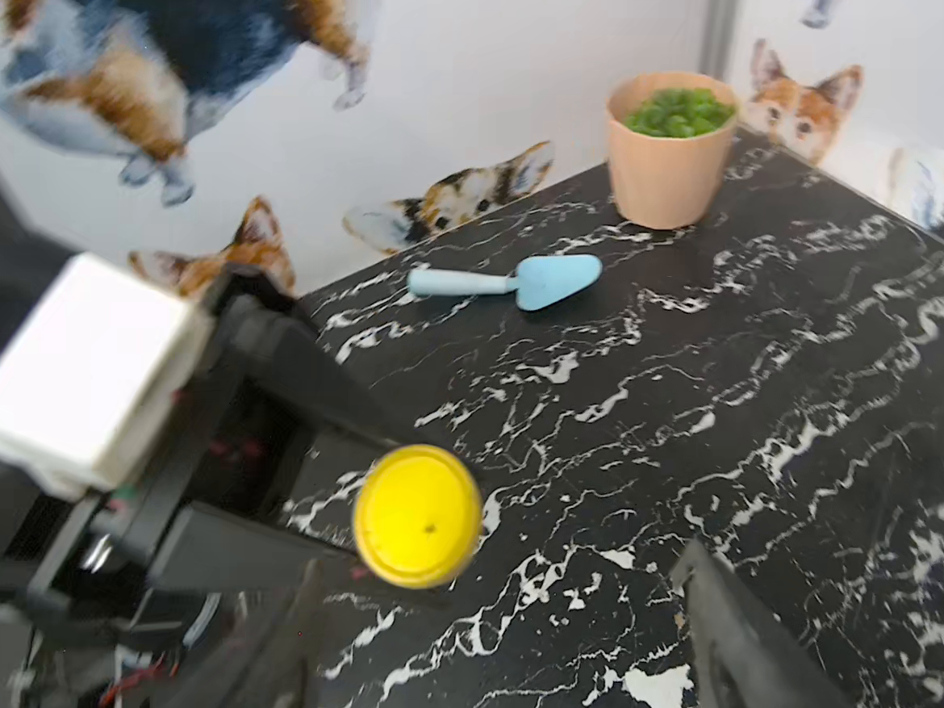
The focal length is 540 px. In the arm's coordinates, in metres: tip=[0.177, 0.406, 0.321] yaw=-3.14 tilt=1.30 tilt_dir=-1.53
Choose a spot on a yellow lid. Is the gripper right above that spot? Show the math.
Yellow lid: pixel (418, 515)
Going straight down, the gripper lands: below the picture
Offset right in the picture: about -0.027 m
Offset up in the picture: about 0.026 m
Picture right, in the arm's axes = (cos(yaw), sin(yaw)) = (cos(-3.14), sin(-3.14)) = (-1.000, -0.002)
Picture up, in the arm's axes = (-sin(yaw), cos(yaw)) = (0.002, -1.000)
Move = offset right * picture right + offset up * picture up = -0.027 * (-1.000, -0.002) + 0.026 * (0.002, -1.000) = (0.027, -0.026) m
New position = tip + move = (0.177, 0.406) + (0.027, -0.026) = (0.204, 0.380) m
Length of the move = sqrt(0.027^2 + (-0.026)^2) = 0.037 m
Lined up (within 0.02 m)? 0.037 >= 0.02, so no
